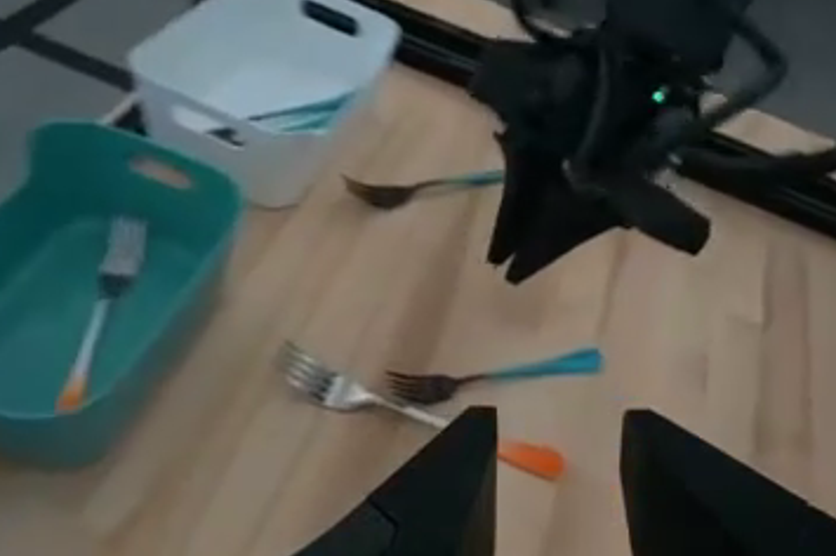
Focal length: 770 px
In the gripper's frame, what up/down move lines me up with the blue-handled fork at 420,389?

You'd move 16.7 cm down.

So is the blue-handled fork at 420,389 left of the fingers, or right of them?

That's left.

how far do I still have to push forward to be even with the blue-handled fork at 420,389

37.4 cm from the fingertips.

